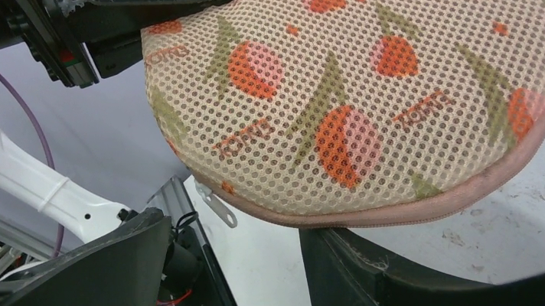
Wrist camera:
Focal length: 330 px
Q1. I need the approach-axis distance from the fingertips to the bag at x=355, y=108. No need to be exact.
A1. 0.01 m

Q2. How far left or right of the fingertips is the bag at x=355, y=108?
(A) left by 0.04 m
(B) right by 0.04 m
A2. (B)

